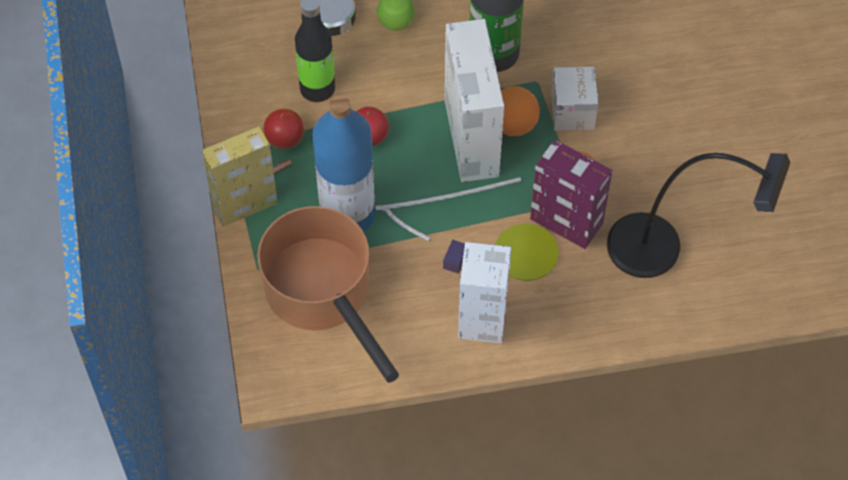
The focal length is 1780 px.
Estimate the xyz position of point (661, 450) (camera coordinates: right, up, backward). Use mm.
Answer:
(450, -399, -3367)

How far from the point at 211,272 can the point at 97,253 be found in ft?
3.106

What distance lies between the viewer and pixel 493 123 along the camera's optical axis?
9.026ft

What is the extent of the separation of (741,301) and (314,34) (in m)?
0.794

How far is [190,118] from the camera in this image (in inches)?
147.32

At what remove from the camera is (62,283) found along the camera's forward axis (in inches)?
139.54

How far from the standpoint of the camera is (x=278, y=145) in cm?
288.4

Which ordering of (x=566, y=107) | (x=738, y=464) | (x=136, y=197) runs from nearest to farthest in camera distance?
(x=566, y=107)
(x=738, y=464)
(x=136, y=197)

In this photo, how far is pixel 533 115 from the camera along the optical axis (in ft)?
9.463

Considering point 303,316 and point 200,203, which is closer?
point 303,316

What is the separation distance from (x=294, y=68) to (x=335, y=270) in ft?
1.313

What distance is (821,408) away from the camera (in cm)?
341.1

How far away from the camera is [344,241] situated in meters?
2.812

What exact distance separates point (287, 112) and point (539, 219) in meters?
0.444

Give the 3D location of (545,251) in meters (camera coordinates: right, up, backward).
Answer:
(0.193, -0.018, -2.818)

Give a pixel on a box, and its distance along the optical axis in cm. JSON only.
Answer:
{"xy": [574, 98], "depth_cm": 287.8}

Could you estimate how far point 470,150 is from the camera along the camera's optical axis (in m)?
2.808

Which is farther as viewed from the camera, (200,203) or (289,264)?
(200,203)
